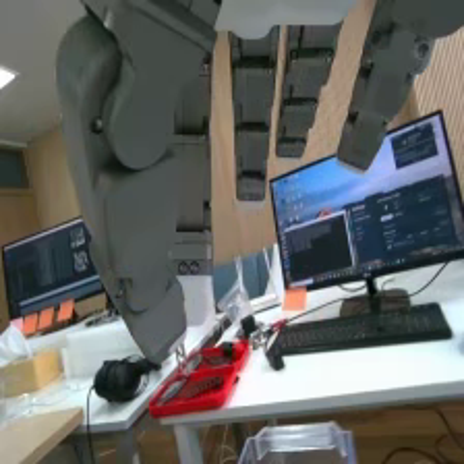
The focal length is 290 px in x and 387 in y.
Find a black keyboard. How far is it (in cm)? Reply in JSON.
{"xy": [423, 322], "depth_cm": 67.9}
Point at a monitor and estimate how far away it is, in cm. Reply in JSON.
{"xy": [54, 266], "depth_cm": 148.8}
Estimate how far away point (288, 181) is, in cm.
102.0
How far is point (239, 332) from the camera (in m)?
1.043
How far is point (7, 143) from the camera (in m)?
3.942
